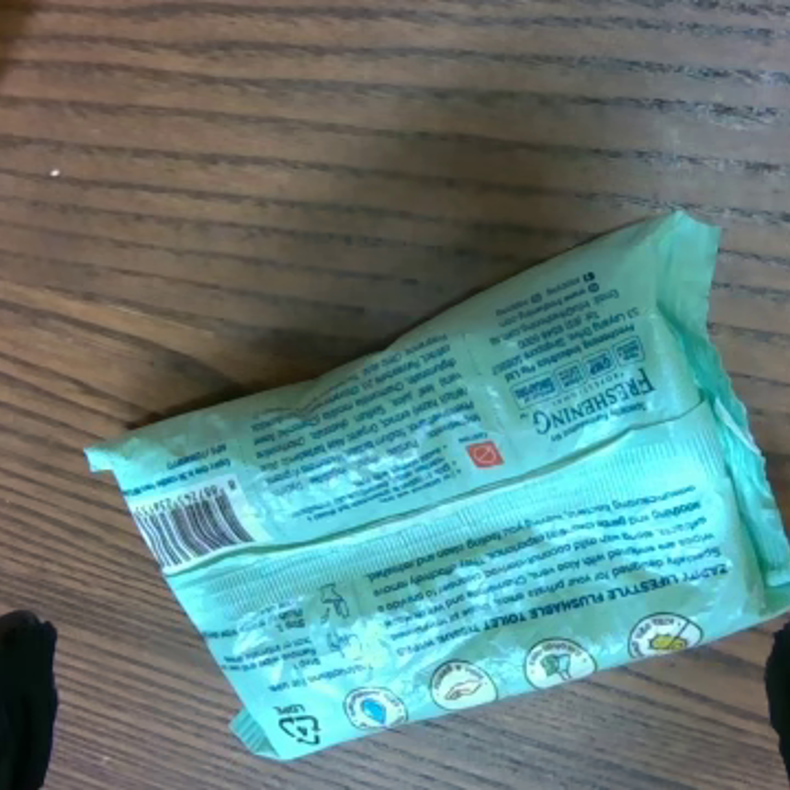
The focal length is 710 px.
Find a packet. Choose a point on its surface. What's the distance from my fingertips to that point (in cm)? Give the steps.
Where the fingertips would meet: at (426, 653), depth ~ 9.5 cm
Packet: at (457, 525), depth ~ 12.6 cm
Forward = object depth - fingertip depth = 12.6 - 9.5 = 3.1 cm
Right of the fingertips ~ 0.5 cm
Down from the fingertips ~ -1.1 cm
Straight-line distance = sqrt(forward**2 + right**2 + down**2) = sqrt(3.1**2 + 0.5**2 + (-1.1)**2) = 3.3 cm
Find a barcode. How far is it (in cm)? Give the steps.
Location: (187, 523)
Edge pixels: (183, 494), (203, 554)
Size in the image = sqrt((203 - 183)**2 + (554 - 494)**2) = 63 px
Physical size ~ 1.3 cm
Depth = focal length * physical size / size in the image = 710 * 1.3 / 63 = 14.7 cm
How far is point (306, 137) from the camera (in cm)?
13.9
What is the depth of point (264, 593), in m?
0.137
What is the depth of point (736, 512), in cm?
11.5
